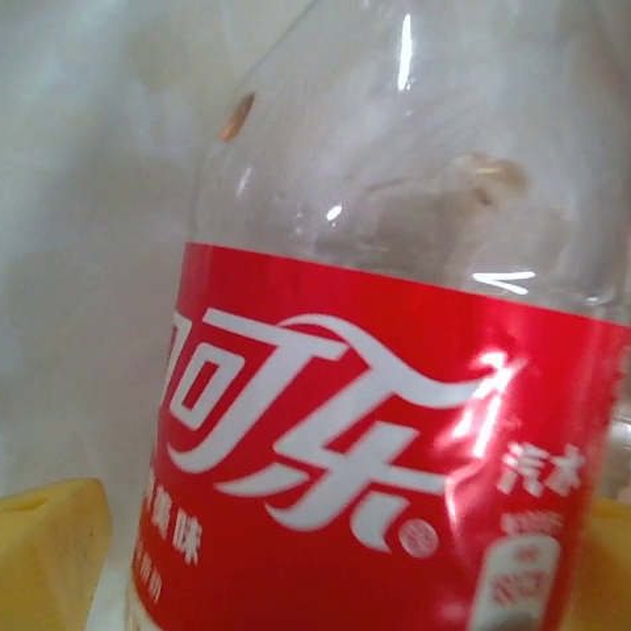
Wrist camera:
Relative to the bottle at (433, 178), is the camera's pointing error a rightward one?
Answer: no
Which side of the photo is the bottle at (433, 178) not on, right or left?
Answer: left
